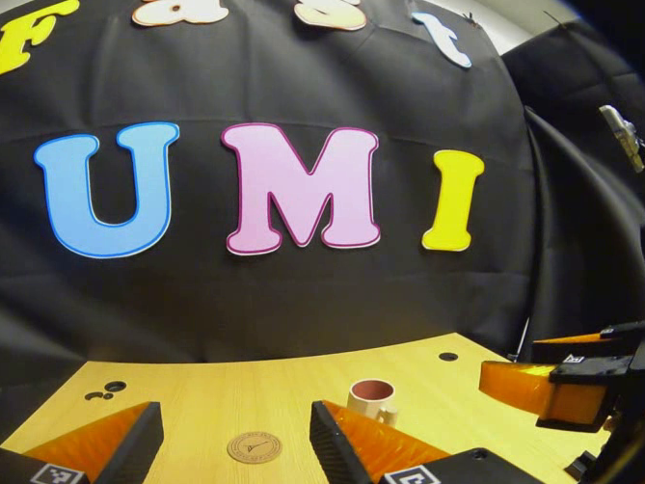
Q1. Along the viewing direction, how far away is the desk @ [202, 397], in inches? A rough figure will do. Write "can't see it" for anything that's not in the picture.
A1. Approximately 20 in.

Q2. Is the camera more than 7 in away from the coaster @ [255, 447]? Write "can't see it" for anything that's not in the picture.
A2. Yep.

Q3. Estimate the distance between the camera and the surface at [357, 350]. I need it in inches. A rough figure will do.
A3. Somewhere near 31 in.

